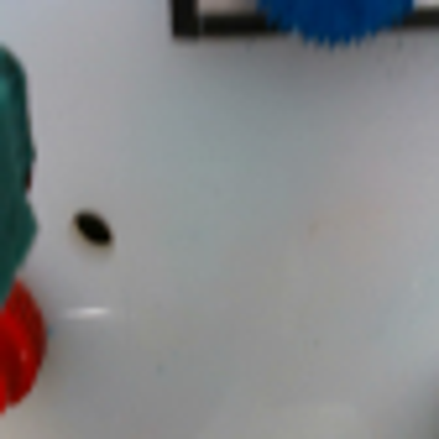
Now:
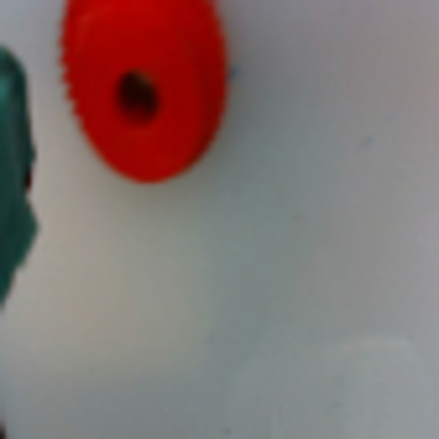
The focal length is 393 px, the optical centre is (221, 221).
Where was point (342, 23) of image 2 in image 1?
out of view
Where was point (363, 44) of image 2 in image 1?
out of view
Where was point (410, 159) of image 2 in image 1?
out of view
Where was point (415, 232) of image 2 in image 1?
out of view
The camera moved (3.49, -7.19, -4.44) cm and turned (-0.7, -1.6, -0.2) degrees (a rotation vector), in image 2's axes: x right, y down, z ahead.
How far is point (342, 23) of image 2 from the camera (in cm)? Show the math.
In image 1: out of view, so can't triangulate
Depth ~ 29.6 cm
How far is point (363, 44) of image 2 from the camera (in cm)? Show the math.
In image 1: out of view, so can't triangulate
Depth ~ 30.1 cm
